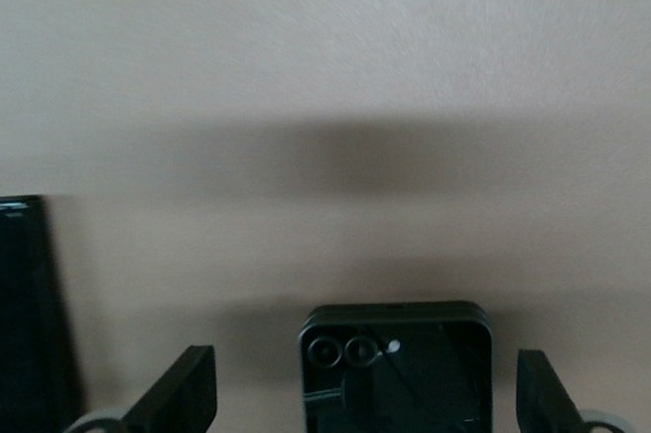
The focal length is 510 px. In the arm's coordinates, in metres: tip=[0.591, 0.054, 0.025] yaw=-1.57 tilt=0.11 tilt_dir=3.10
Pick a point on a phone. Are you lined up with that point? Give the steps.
Phone: at (398, 379)
Spot straight below the gripper: (371, 330)
Gap right in the picture: about 0.009 m
Gap up in the picture: about -0.019 m
Picture right, in the arm's axes = (cos(yaw), sin(yaw)) = (cos(-1.57), sin(-1.57)) = (0.001, -1.000)
Picture up, in the arm's axes = (-sin(yaw), cos(yaw)) = (1.000, 0.001)
Move = gap right * picture right + gap up * picture up = 0.009 * (0.001, -1.000) + (-0.019) * (1.000, 0.001) = (-0.019, -0.009) m
Target = tip + move = (0.591, 0.054) + (-0.019, -0.009) = (0.572, 0.045) m
Length of the move = sqrt((-0.019)^2 + (-0.009)^2) = 0.021 m
Lined up (within 0.02 m)? 0.021 >= 0.02, so no
